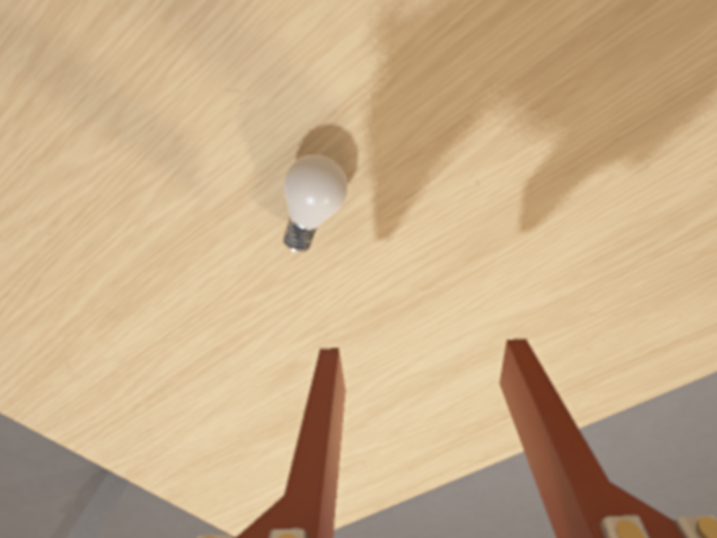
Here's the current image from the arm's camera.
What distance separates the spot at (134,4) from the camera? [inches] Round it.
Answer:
Approximately 5 in
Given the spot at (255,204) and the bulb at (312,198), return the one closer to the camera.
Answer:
The bulb at (312,198)
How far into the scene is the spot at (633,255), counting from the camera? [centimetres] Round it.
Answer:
Approximately 16 cm
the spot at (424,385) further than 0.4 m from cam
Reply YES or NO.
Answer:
NO
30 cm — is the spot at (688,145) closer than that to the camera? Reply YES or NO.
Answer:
YES
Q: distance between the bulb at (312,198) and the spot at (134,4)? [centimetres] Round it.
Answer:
Approximately 8 cm
